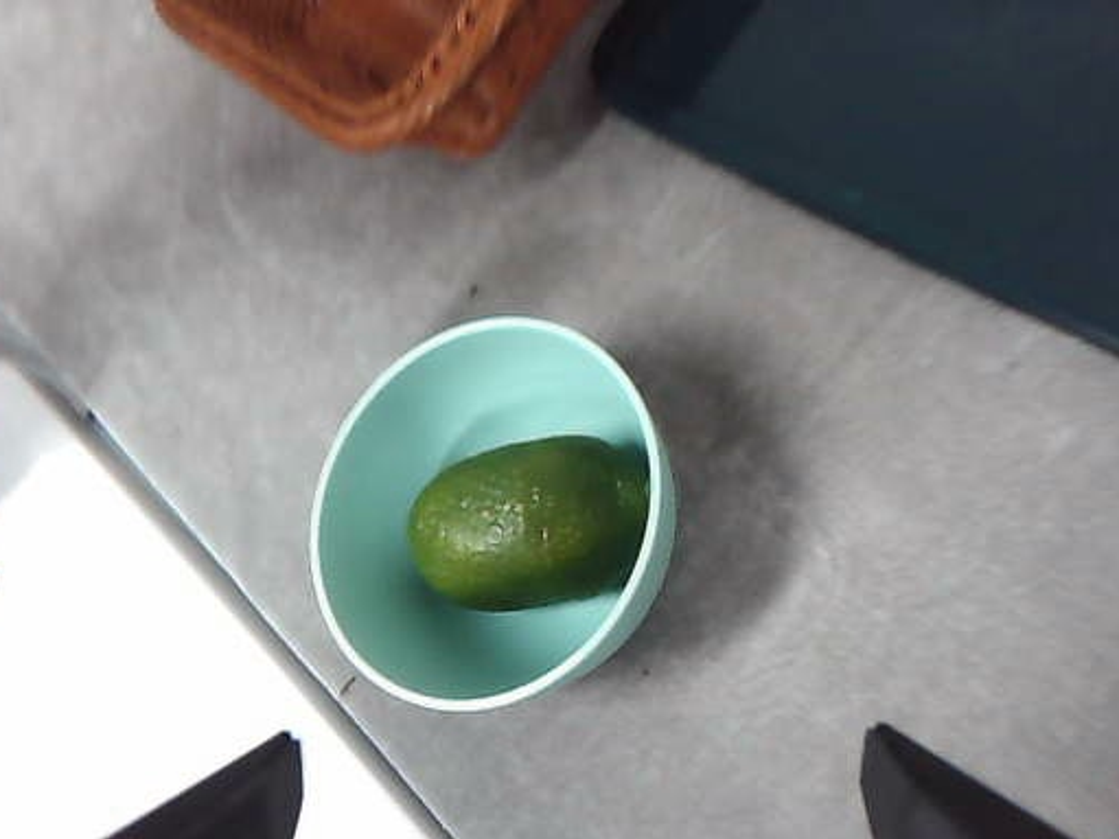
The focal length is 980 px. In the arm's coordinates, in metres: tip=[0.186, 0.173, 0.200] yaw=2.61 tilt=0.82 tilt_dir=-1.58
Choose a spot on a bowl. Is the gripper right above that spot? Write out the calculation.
Bowl: pixel (373, 577)
Going straight down, the gripper lands at: (886, 812)
Offset right in the picture ≈ -0.145 m
Offset up in the picture ≈ 0.071 m
Picture right, in the arm's axes = (cos(yaw), sin(yaw)) = (cos(2.61), sin(2.61)) = (-0.862, 0.507)
Picture up, in the arm's axes = (-sin(yaw), cos(yaw)) = (-0.507, -0.862)
Move = offset right * picture right + offset up * picture up = -0.145 * (-0.862, 0.507) + 0.071 * (-0.507, -0.862) = (0.089, -0.135) m
Goal = tip + move = (0.186, 0.173) + (0.089, -0.135) = (0.275, 0.038) m
Distance to move = sqrt(0.089^2 + (-0.135)^2) = 0.162 m
Lined up (within 0.02 m)? 0.162 >= 0.02, so no
